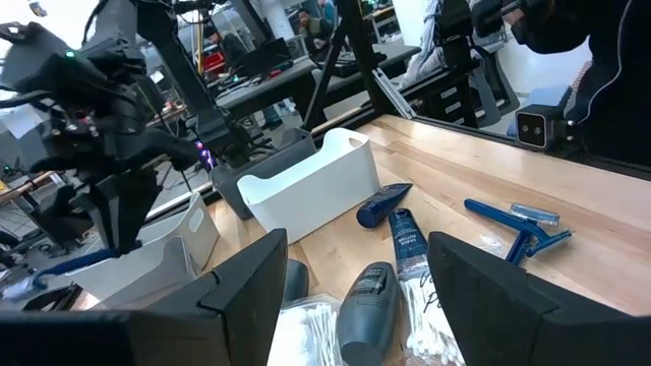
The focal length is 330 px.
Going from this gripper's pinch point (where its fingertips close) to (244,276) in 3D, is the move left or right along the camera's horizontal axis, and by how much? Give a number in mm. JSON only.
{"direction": "left", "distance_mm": 28}

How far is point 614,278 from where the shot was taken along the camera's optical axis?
0.234m

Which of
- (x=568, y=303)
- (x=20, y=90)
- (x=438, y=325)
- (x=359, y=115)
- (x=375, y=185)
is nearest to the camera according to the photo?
(x=568, y=303)

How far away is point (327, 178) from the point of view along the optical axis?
42.5 cm

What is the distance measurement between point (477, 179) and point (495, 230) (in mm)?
96

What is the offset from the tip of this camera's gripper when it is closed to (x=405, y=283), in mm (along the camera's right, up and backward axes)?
(53, -60, -159)

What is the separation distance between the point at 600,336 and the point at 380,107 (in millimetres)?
761

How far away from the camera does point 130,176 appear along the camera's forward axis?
0.324m

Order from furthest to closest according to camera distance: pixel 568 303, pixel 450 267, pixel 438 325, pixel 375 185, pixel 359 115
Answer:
1. pixel 359 115
2. pixel 375 185
3. pixel 438 325
4. pixel 450 267
5. pixel 568 303

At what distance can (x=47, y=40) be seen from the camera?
0.983 ft

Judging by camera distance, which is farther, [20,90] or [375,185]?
[375,185]

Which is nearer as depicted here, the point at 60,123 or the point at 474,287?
the point at 474,287

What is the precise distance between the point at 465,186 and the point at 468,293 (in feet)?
1.102

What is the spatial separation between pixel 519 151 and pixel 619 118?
0.331 ft

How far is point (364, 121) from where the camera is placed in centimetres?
75.6

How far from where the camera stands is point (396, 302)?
26.0 cm

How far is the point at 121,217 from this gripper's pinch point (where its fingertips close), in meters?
0.292

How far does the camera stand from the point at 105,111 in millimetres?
326

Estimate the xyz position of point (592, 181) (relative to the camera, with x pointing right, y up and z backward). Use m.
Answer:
(0.255, 0.004, -0.314)

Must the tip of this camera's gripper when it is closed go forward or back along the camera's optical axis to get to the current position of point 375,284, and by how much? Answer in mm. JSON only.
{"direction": "forward", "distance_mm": 158}

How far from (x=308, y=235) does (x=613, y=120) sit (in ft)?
1.231

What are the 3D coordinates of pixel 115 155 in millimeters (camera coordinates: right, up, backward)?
(-208, 30, -319)

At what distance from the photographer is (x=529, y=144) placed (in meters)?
0.396

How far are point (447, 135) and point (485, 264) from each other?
1.528 feet

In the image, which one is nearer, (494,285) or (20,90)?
(494,285)

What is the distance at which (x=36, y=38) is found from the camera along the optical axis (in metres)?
0.297

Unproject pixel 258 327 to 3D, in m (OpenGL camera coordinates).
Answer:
(-0.017, -0.034, -0.078)
